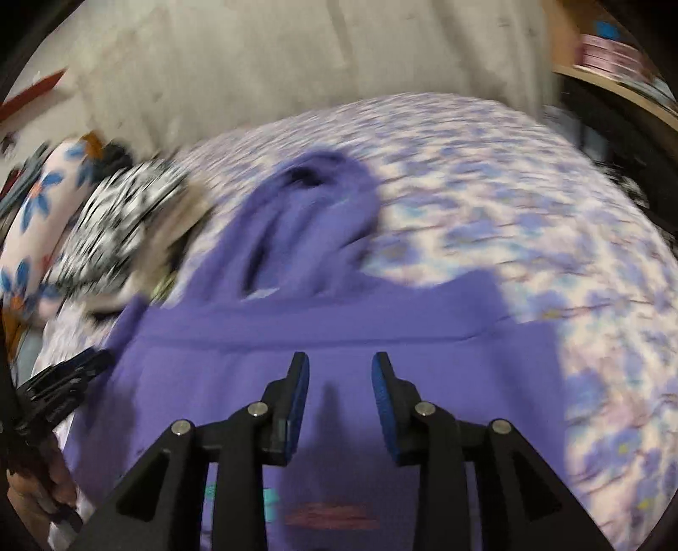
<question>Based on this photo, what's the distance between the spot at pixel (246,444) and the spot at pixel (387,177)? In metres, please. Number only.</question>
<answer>0.405</answer>
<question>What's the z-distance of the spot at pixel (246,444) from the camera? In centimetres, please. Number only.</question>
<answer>6.1</answer>
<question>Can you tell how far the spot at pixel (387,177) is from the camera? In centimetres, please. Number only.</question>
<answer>38.1</answer>
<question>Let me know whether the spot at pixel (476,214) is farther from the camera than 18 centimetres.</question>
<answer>yes</answer>
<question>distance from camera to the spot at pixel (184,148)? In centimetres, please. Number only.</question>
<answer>104.8</answer>
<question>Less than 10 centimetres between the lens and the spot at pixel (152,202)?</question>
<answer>no</answer>
